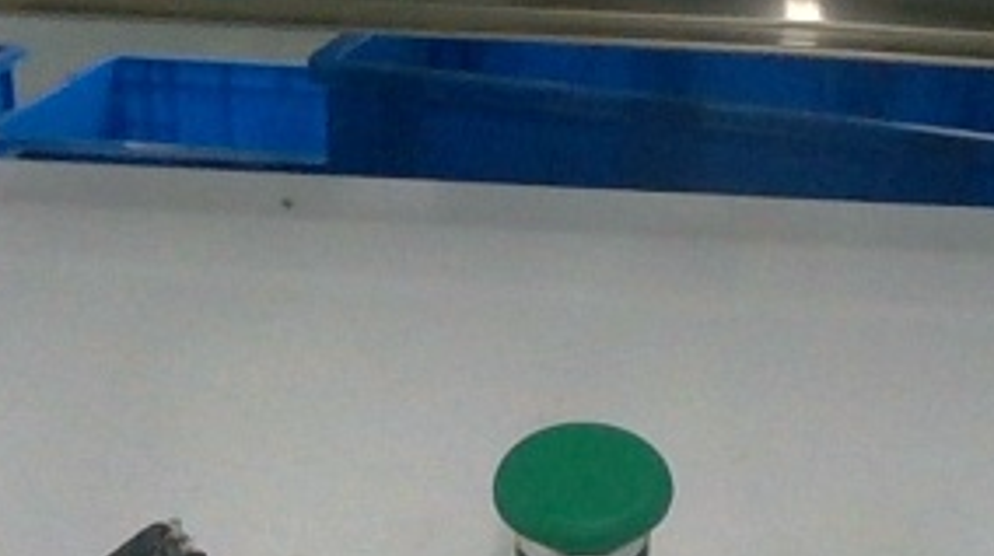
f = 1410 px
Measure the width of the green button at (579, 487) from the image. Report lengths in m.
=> 0.037
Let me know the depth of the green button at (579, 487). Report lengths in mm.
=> 298
